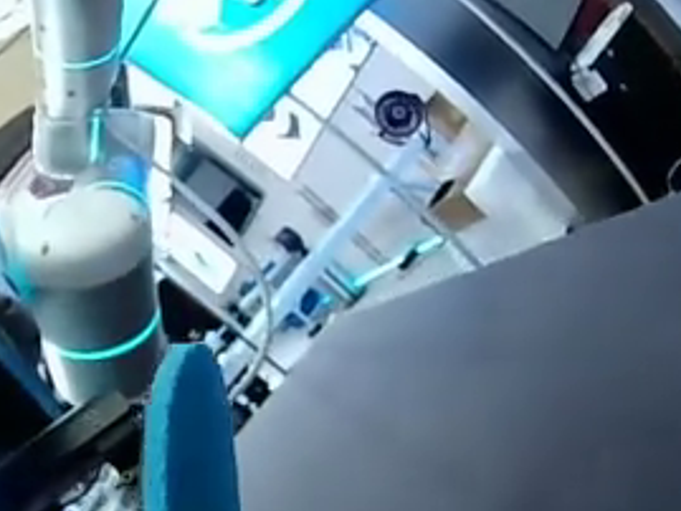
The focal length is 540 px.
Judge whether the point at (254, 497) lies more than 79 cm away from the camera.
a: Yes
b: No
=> b
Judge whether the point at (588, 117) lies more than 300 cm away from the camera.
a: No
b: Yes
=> a
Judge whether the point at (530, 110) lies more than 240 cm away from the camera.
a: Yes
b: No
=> b
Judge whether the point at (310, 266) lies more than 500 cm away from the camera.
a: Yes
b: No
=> b
